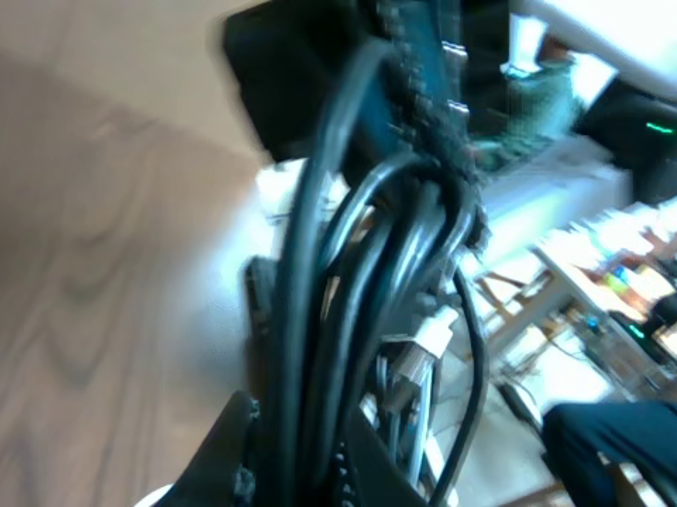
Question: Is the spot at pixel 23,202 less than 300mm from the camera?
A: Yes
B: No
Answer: B

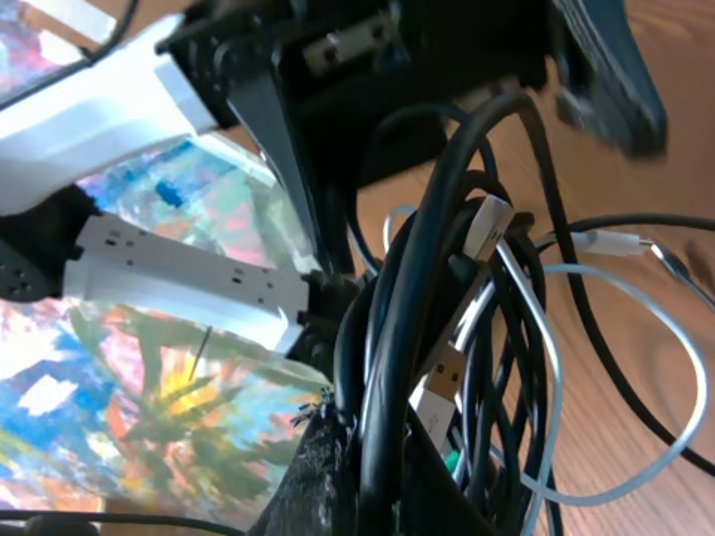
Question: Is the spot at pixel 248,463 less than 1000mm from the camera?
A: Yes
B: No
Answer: B

